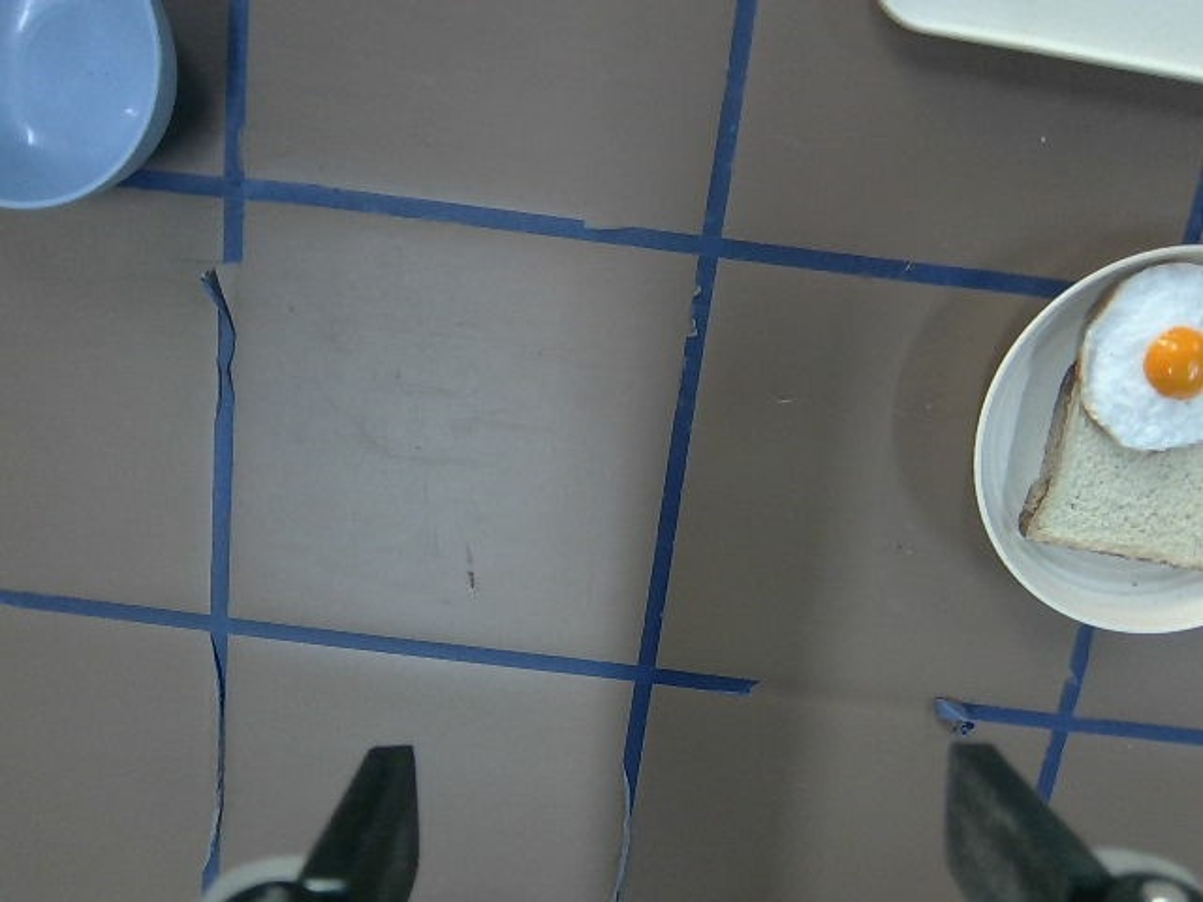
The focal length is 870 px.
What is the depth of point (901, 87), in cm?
42.0
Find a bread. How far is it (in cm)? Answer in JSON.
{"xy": [1104, 497], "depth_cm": 44.5}
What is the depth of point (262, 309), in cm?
44.4
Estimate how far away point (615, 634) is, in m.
0.484
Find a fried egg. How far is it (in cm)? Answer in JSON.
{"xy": [1141, 346], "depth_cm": 41.9}
